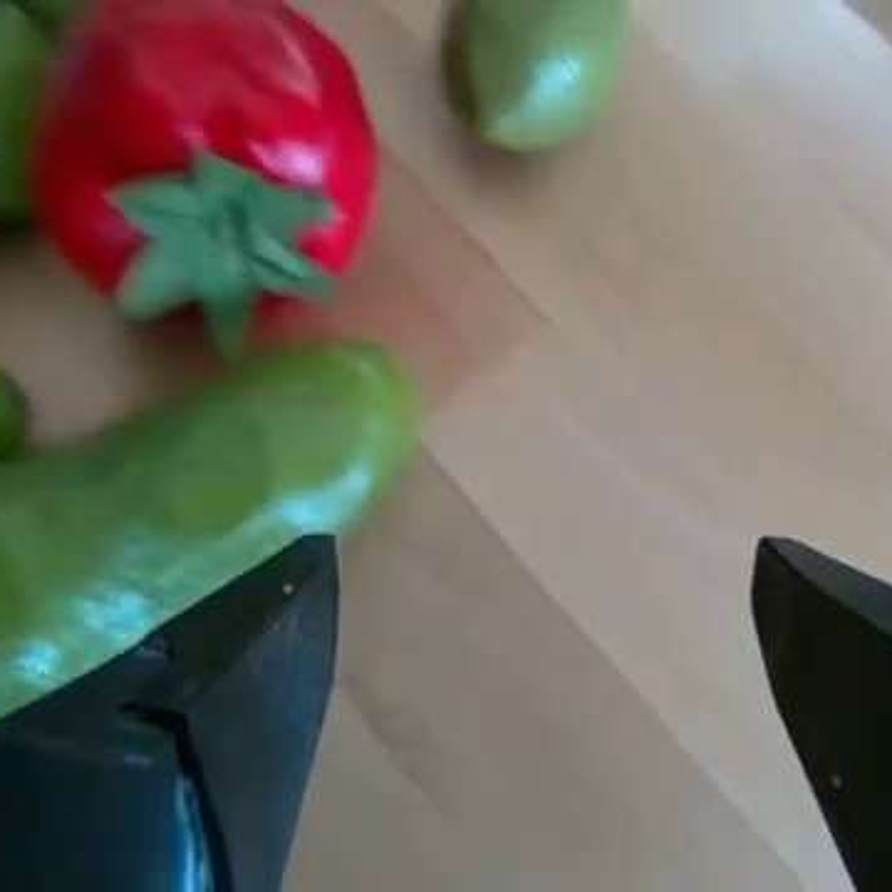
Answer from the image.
In a depth visualization where nearer surfaces are drawn brighter, which would appear brighter, the cucumber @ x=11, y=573 or the green fruit @ x=533, y=50?
The cucumber

Would a leftward swipe starting at the green fruit @ x=533, y=50, as seen by the camera, head toward the cucumber?
Yes

After mirroring the image left-to-right, would the cucumber sit to the left or right of the green fruit @ x=533, y=50?
Right

Which half of the photo would you search to find the red tomato @ x=209, y=139, right or left?
Left

